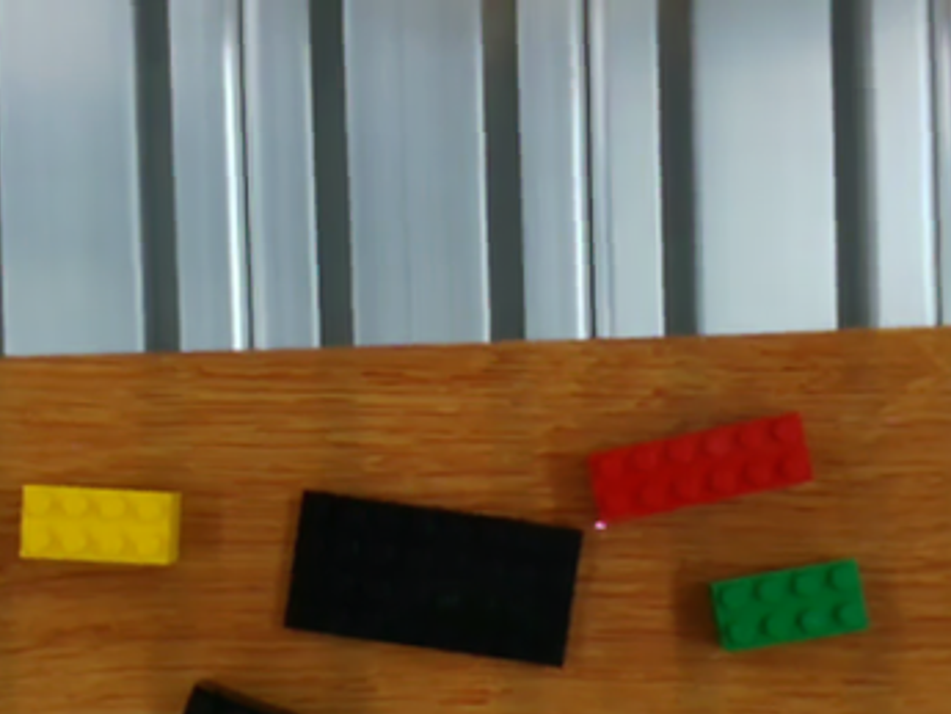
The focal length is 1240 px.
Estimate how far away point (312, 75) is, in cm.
28.7
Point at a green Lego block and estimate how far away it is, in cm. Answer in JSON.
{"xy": [798, 605], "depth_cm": 27.5}
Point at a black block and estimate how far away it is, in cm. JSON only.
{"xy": [442, 580], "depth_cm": 28.0}
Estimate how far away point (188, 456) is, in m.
0.285
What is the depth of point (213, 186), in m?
0.287
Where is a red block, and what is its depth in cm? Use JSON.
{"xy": [707, 467], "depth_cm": 27.4}
